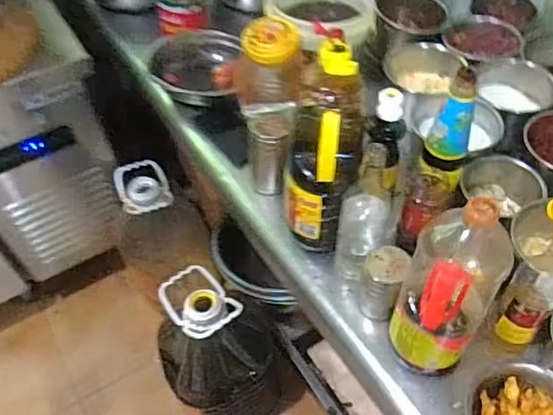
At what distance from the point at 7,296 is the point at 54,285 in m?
0.126

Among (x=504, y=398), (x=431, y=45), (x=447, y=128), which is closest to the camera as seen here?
(x=504, y=398)

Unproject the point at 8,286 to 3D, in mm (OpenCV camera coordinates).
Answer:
(-738, 222, 1574)

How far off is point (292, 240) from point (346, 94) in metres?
0.286

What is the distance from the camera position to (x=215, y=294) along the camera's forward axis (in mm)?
1148

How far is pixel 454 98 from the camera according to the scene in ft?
2.461

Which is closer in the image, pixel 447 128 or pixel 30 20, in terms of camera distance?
pixel 447 128

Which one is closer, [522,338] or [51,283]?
[522,338]

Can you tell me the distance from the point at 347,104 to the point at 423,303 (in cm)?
26.2

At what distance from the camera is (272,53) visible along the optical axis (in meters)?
0.913

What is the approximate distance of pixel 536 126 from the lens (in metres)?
0.985

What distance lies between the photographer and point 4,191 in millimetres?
1342

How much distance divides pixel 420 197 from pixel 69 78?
0.820 m

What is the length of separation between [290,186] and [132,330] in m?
0.935

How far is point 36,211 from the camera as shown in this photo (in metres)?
1.421

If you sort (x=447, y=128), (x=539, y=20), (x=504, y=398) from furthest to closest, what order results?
(x=539, y=20) → (x=447, y=128) → (x=504, y=398)

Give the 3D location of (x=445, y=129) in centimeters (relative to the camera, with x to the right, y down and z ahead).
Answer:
(24.2, -11.0, 76.7)

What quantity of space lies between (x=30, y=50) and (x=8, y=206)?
41.3 centimetres

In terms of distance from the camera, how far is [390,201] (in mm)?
901

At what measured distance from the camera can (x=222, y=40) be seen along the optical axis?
116.1cm

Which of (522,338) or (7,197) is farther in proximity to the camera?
(7,197)

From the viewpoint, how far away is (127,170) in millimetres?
1428

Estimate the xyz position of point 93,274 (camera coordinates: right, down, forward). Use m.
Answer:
(-0.526, 0.196, 1.623)
